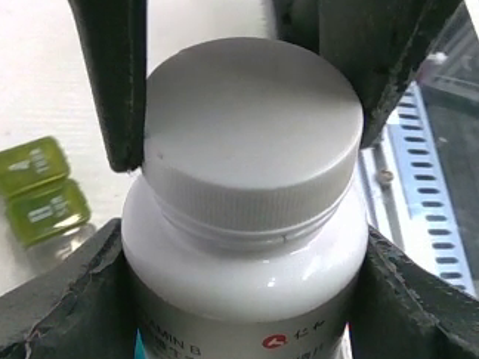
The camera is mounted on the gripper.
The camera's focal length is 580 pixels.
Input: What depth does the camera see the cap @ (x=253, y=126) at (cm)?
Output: 9.6 cm.
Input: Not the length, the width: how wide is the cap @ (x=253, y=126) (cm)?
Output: 3.5 cm.
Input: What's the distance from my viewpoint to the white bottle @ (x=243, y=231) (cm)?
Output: 9.4 cm.
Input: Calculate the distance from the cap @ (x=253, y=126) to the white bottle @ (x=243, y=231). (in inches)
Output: 0.7 in.
